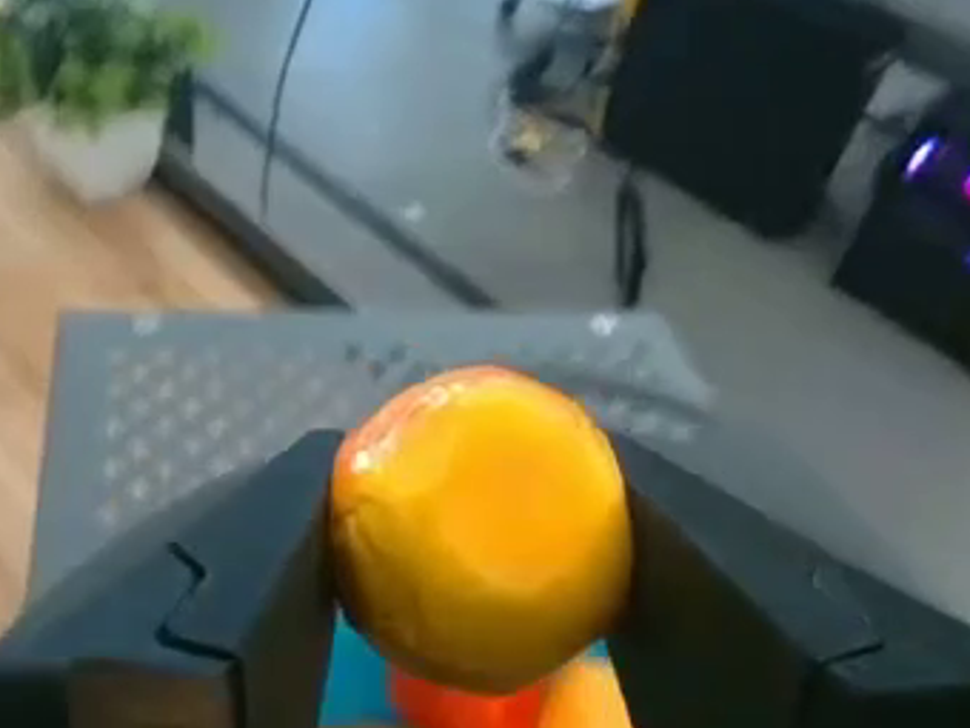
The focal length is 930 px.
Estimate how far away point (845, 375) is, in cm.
205.0
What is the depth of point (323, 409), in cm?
31.5
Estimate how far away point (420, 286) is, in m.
2.100
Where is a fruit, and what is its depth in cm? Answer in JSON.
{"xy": [480, 518], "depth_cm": 9.0}
